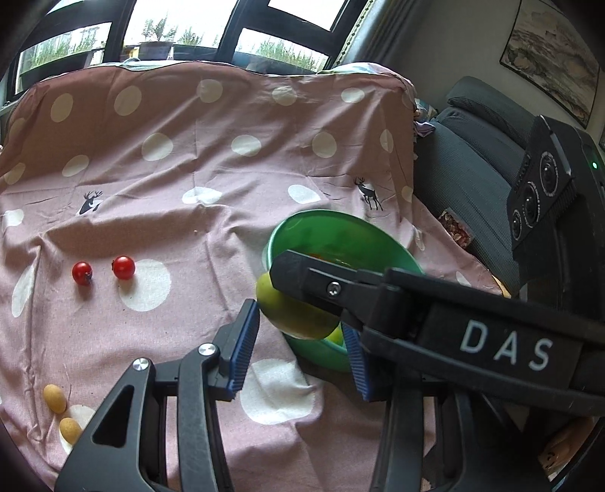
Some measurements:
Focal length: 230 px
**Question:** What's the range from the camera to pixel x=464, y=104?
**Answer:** 26.6 inches

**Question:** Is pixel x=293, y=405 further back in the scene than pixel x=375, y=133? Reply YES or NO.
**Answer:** NO

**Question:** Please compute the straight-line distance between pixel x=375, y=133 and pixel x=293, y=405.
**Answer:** 24.4 inches

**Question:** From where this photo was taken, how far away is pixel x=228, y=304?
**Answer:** 8.7 inches

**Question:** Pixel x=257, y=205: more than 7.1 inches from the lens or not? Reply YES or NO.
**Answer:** YES

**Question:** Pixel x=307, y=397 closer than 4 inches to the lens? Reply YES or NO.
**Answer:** NO

